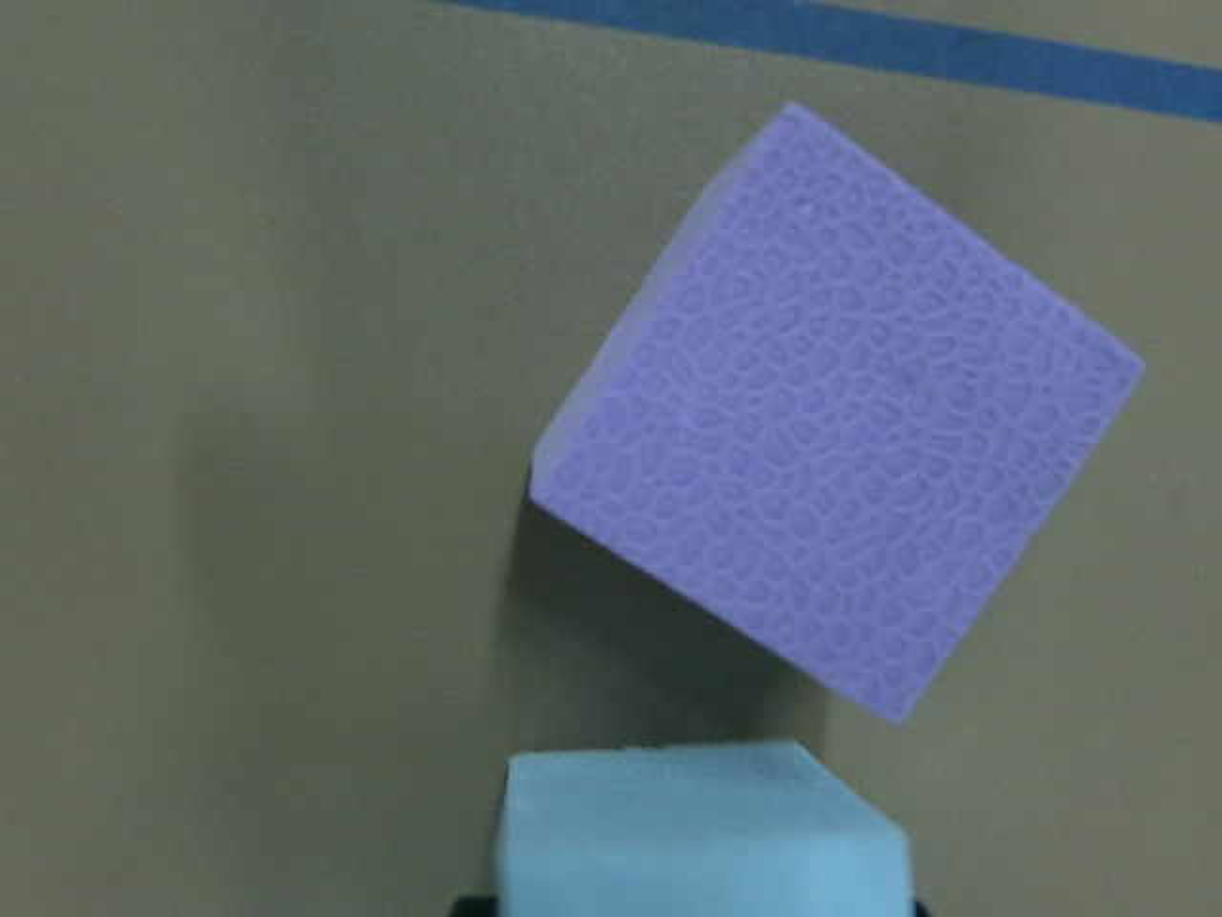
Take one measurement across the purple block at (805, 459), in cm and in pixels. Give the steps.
Actual span ~ 6.0 cm
Edges: (706, 609), (961, 226)
Apparent span = sqrt((961 - 706)**2 + (609 - 226)**2) = 460 px
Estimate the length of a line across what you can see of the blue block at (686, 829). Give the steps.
Actual span ~ 5.8 cm
Edges: (501, 829), (900, 829)
Apparent span = 900 - 501 = 399 px
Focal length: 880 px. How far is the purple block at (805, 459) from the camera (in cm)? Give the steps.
Distance from the camera = focal length * actual span / apparent span = 880 * 6.0 / 460 = 11.5 cm
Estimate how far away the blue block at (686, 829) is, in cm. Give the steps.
Distance from the camera = focal length * actual span / apparent span = 880 * 5.8 / 399 = 12.8 cm
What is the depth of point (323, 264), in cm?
16.5
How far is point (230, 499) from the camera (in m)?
0.17
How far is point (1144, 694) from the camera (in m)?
0.19
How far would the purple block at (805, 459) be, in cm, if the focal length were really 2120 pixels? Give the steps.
Distance from the camera = focal length * actual span / apparent span = 2120 * 6.0 / 460 = 27.7 cm
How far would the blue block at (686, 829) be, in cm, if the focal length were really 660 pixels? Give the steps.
Distance from the camera = focal length * actual span / apparent span = 660 * 5.8 / 399 = 9.6 cm
